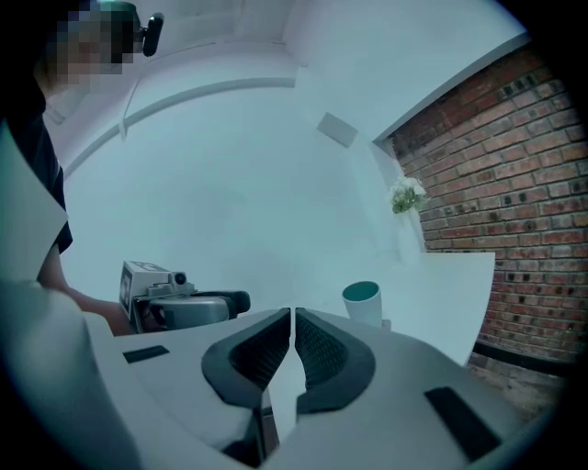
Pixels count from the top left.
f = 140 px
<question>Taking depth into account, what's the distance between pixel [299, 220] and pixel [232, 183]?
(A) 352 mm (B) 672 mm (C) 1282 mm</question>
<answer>A</answer>
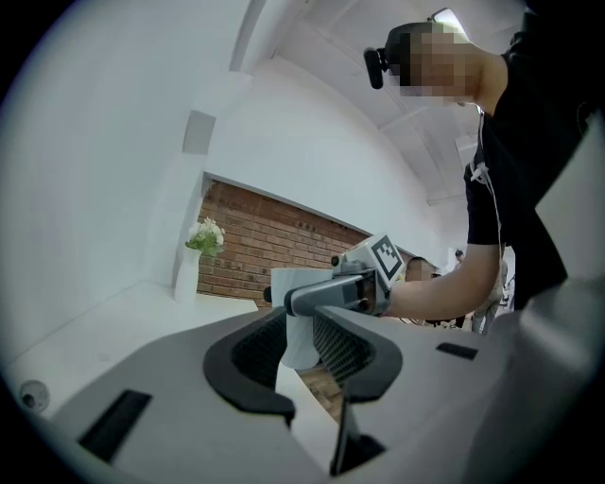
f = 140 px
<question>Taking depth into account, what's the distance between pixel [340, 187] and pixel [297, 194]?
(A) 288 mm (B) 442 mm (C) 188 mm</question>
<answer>B</answer>
